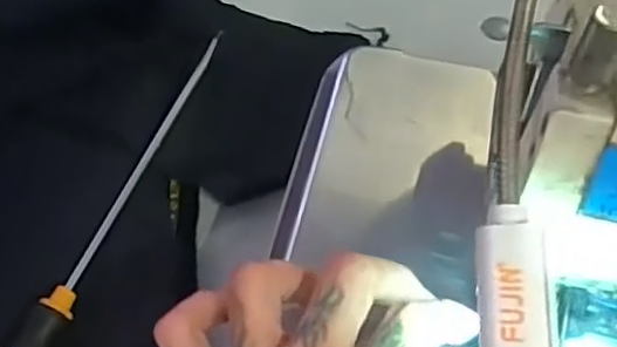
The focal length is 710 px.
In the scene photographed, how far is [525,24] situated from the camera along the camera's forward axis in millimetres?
237

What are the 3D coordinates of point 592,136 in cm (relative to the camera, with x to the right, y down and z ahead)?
(7.6, -1.0, 21.3)

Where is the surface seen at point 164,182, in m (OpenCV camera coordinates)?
(-0.090, 0.005, 0.435)

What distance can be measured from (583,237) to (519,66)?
55 millimetres

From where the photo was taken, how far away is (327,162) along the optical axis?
350 mm

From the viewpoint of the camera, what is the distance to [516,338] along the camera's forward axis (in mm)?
199

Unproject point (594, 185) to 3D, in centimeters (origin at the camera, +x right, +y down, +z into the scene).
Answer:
(8.0, 0.4, 22.2)

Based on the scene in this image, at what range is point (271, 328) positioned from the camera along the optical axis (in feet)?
0.829

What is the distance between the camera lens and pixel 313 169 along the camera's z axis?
0.348m

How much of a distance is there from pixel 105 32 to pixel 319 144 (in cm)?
20.5

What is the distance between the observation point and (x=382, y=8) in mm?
659

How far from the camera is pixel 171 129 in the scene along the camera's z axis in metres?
0.442

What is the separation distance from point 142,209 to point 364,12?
32.9cm

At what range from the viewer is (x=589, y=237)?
23.1cm

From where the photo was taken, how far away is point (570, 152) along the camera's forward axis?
21.7 centimetres
